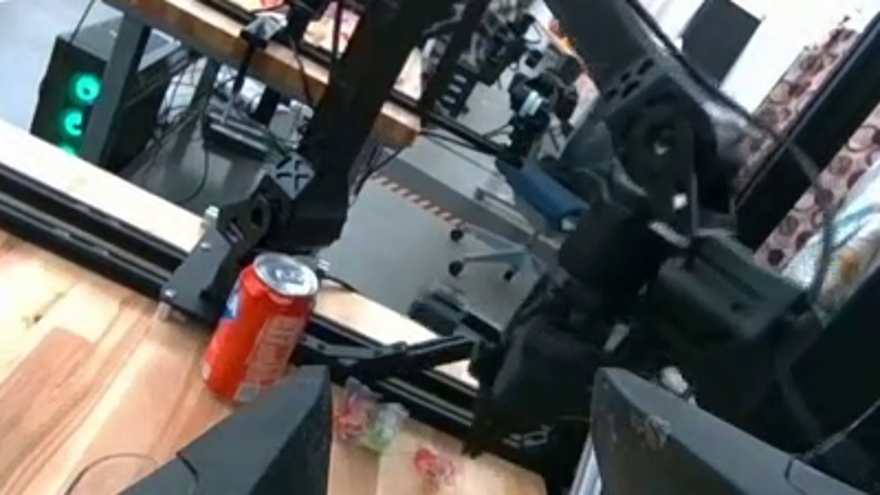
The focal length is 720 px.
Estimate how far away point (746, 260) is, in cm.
39.3
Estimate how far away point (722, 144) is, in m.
0.400
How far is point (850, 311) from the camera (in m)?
2.159
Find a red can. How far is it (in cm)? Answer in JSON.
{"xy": [260, 326], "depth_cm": 57.1}
